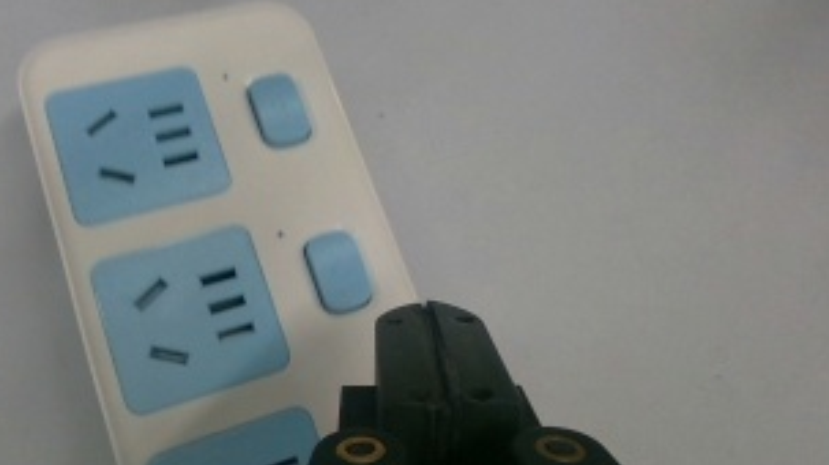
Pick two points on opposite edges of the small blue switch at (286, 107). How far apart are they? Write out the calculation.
Real size: about 1.1 cm
Edges: (259, 118), (302, 102)
Size in the image = sqrt((302 - 259)^2 + (118 - 102)^2) = 46 px
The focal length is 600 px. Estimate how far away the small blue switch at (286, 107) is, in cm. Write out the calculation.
Distance = focal length * real size / size in the image = 600 * 1.1 / 46 = 14.3 cm
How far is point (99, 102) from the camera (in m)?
0.136
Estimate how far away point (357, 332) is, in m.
0.132
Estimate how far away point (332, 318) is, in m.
0.132
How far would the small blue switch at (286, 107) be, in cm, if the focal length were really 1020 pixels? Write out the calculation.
Distance = focal length * real size / size in the image = 1020 * 1.1 / 46 = 24.4 cm
